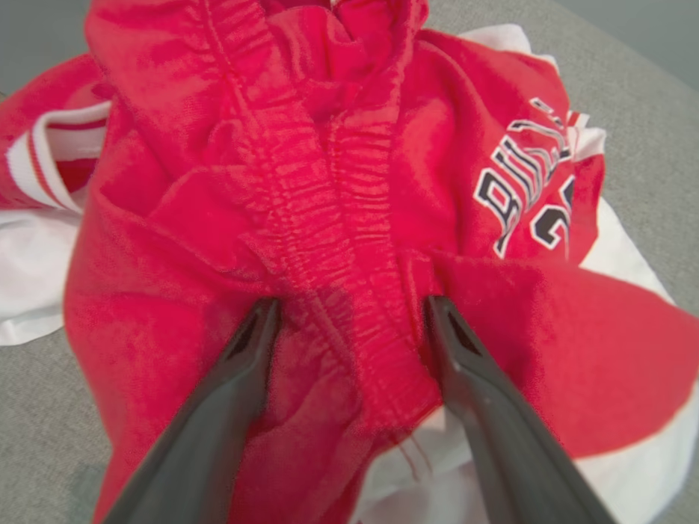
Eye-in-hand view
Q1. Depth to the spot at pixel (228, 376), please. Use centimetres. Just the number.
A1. 7.6

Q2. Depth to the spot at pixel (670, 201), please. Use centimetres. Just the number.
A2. 20.0

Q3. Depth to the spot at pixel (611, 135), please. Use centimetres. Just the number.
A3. 20.6

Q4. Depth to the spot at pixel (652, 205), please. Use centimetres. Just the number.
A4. 19.7

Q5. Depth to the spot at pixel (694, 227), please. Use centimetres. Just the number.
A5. 19.7

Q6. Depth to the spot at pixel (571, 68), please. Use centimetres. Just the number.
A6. 21.7

